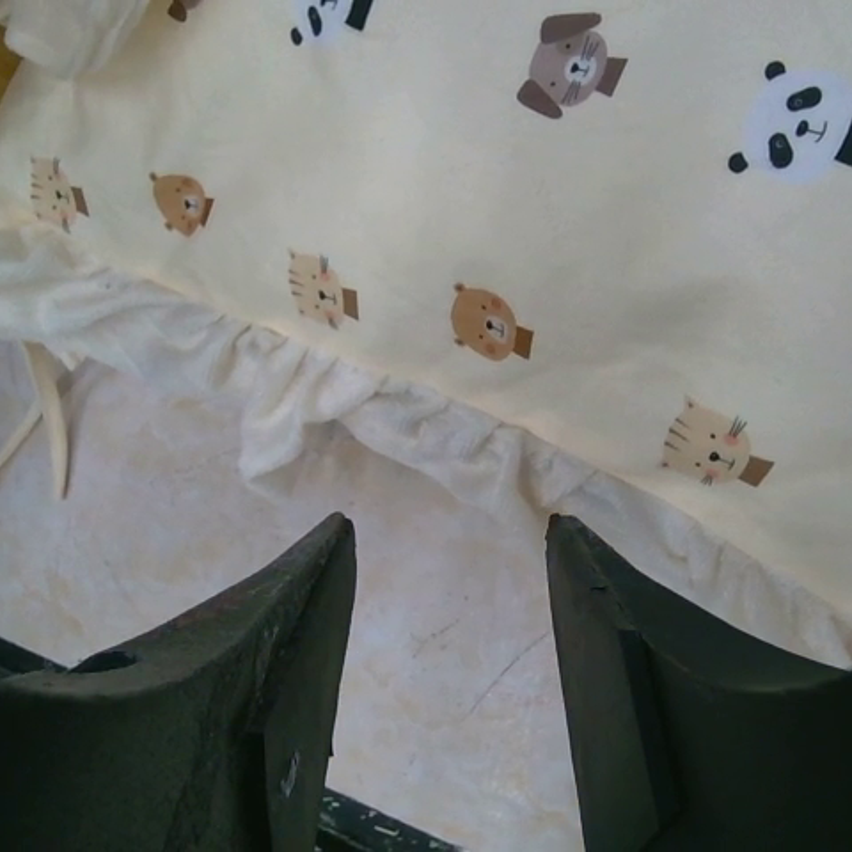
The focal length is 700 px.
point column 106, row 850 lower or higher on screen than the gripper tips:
lower
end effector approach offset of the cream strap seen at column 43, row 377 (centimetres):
25
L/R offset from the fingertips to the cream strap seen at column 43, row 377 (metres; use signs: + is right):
-0.28
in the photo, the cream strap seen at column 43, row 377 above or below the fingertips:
above
